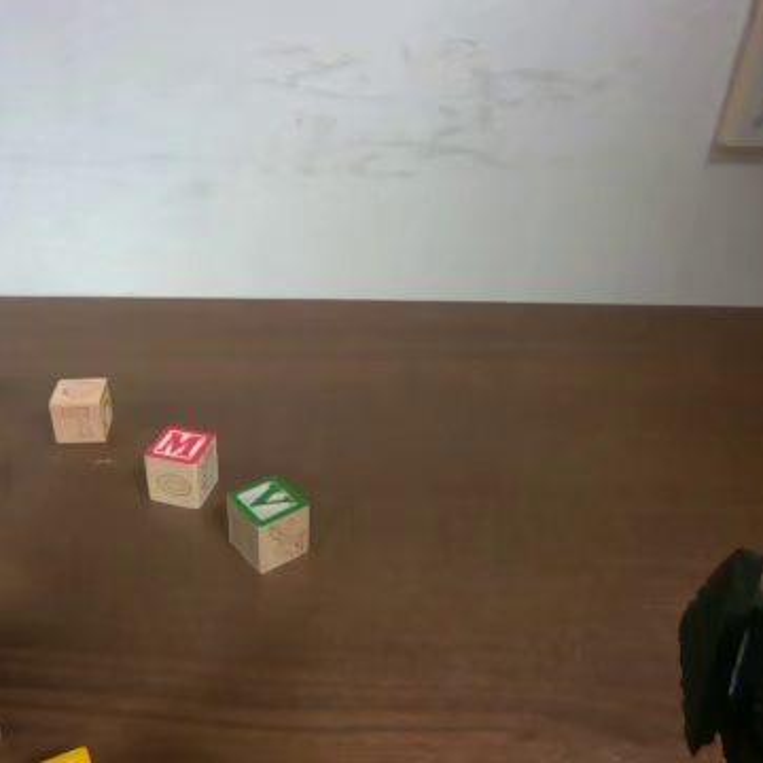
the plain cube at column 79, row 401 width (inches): 1.4
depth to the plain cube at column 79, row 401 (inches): 16.3
